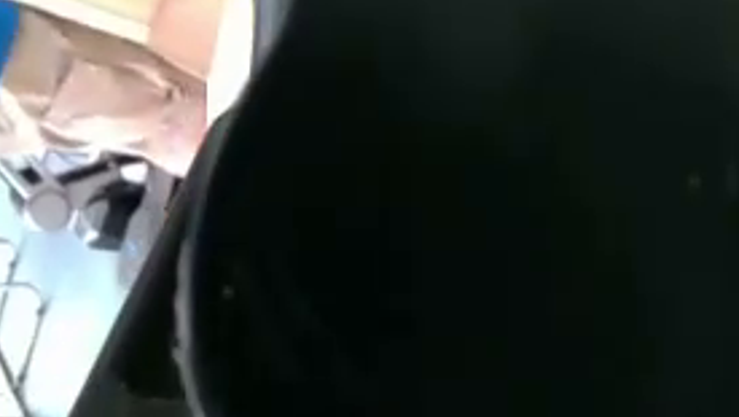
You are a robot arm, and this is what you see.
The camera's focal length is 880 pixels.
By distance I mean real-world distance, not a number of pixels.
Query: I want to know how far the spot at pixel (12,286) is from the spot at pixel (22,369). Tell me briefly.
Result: Around 0.28 meters.
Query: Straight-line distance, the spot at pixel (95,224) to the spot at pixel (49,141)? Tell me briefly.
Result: It comes to 0.83 meters.
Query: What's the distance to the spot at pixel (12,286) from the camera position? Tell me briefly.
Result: The camera is 2.90 meters from the spot at pixel (12,286).
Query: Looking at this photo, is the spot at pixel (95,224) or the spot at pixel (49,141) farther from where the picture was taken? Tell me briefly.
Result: The spot at pixel (95,224) is more distant.
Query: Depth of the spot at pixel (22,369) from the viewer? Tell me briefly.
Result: Around 2.81 meters.
